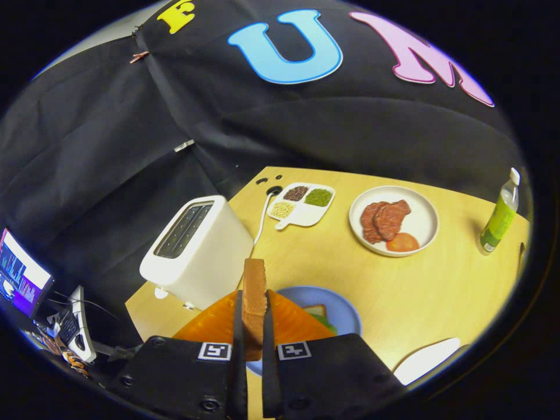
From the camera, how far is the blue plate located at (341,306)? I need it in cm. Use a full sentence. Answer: Along the camera's viewing axis, the blue plate located at (341,306) is 25.3 cm out.
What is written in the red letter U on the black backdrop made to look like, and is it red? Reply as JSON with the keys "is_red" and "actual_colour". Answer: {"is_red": false, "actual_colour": "light blue"}
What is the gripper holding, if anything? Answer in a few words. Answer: A brown, bread-like slice
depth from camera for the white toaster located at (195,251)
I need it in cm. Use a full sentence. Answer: The camera sees the white toaster located at (195,251) at a depth of 26.4 cm.
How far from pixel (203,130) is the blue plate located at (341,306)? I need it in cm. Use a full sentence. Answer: The Euclidean distance from the blue plate located at (341,306) to pixel (203,130) measures 93.2 cm.
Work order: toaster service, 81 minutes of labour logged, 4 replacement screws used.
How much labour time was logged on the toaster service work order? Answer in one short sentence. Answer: The work order logged 81 minutes of labour.
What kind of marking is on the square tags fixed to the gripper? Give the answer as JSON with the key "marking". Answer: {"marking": "black-and-white blocky code pattern"}
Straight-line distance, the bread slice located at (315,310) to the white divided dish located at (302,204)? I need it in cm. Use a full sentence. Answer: The distance of the bread slice located at (315,310) from the white divided dish located at (302,204) is about 30.0 cm.
